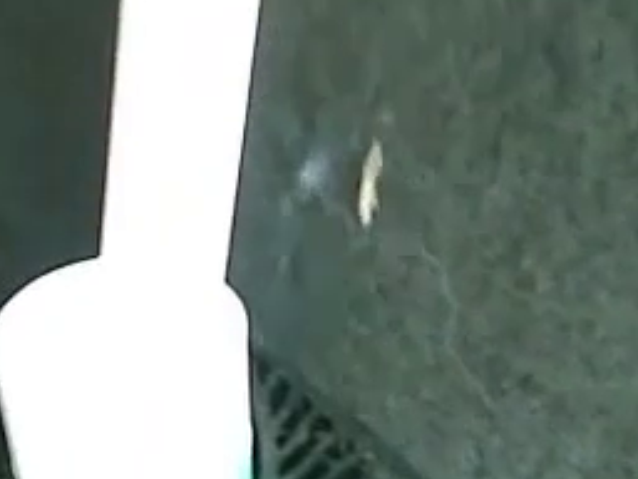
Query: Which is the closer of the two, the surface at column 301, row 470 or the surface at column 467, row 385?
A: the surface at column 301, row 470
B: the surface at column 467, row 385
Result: A
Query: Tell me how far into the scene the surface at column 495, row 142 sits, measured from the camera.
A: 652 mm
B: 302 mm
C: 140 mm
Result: C
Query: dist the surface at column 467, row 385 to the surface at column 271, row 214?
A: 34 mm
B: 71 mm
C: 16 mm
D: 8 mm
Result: A
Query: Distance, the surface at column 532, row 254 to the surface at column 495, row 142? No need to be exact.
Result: 15 mm.
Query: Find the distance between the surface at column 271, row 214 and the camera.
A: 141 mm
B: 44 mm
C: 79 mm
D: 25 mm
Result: A
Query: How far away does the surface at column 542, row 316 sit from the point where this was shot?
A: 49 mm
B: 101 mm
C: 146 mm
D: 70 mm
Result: C
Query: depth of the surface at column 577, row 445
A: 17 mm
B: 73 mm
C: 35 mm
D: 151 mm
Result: D
